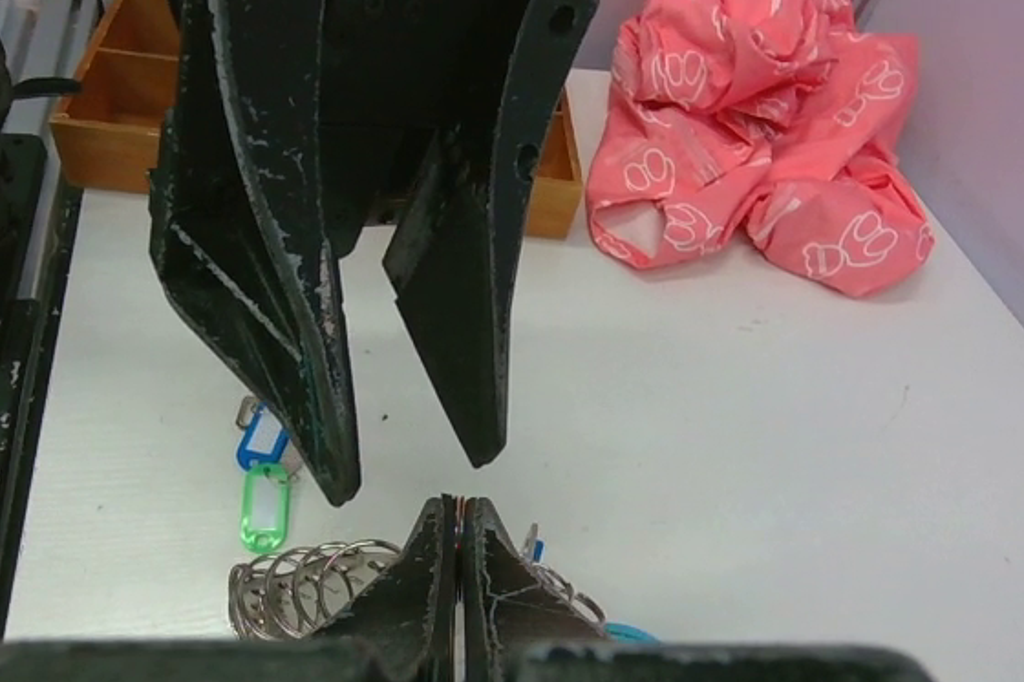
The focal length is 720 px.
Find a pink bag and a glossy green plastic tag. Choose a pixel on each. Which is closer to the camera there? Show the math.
Pink bag: at (757, 116), depth ≈ 59.5 cm
Glossy green plastic tag: at (266, 483), depth ≈ 36.7 cm
Compare the depths: 36.7 < 59.5
Closer to the camera: glossy green plastic tag
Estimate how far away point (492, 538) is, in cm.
11.8
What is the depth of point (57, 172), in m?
0.48
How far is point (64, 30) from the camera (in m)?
0.58
